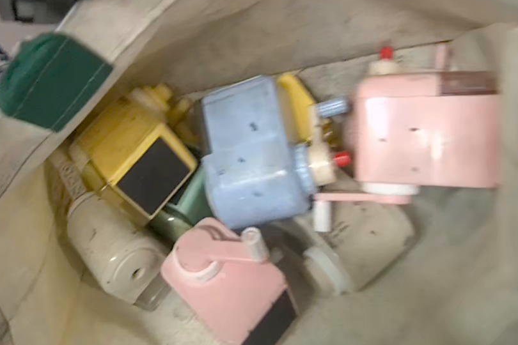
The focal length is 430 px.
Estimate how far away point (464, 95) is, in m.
0.24
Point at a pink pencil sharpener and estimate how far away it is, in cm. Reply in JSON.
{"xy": [219, 269], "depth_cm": 27.7}
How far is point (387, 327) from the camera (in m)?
0.28
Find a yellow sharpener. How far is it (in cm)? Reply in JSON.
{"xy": [129, 145], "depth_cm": 27.8}
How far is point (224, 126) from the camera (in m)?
0.28
